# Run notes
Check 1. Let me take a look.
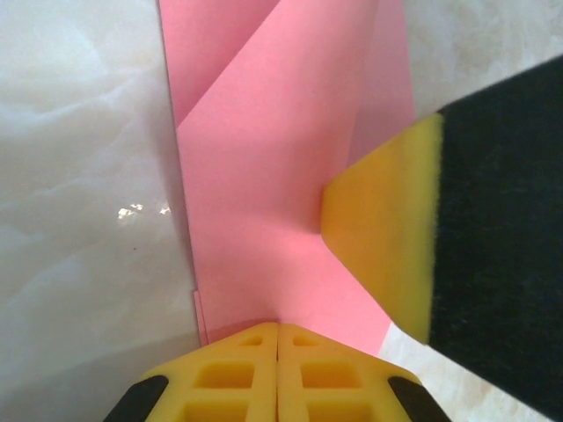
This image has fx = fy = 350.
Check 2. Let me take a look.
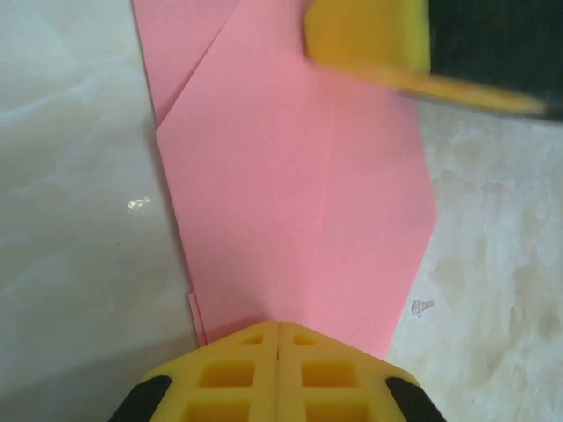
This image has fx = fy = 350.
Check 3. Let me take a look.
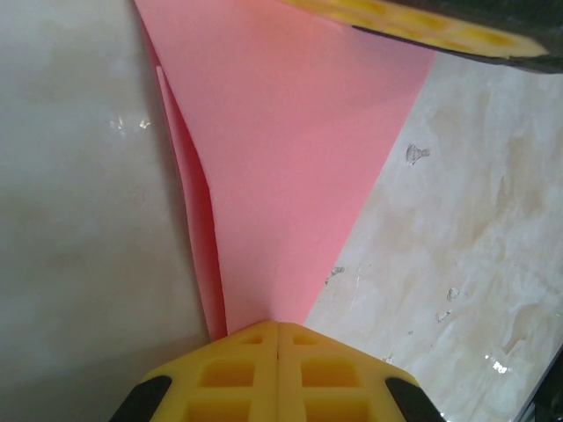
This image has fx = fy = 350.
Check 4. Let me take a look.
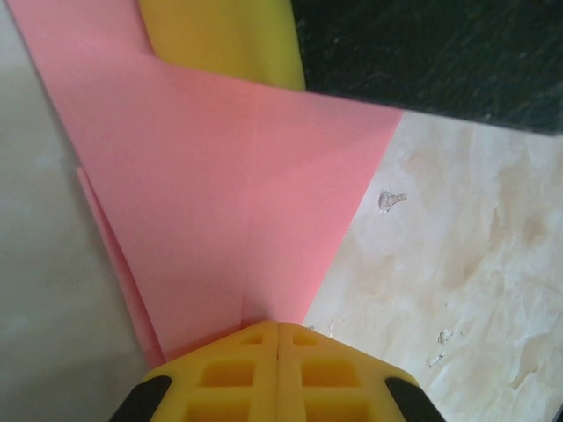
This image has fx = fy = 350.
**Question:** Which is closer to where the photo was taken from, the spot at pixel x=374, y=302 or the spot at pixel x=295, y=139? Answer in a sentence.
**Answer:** The spot at pixel x=295, y=139 is nearer.

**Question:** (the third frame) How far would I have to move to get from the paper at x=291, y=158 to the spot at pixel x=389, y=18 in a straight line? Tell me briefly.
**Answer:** approx 3.7 centimeters

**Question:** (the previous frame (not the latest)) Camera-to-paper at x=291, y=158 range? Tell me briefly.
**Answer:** Maybe 8.9 centimeters.

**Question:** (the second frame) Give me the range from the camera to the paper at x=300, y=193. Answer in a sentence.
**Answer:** That's 10.1 centimeters.

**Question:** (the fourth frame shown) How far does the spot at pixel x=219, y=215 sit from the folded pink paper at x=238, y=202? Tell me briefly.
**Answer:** roughly 0.6 centimeters

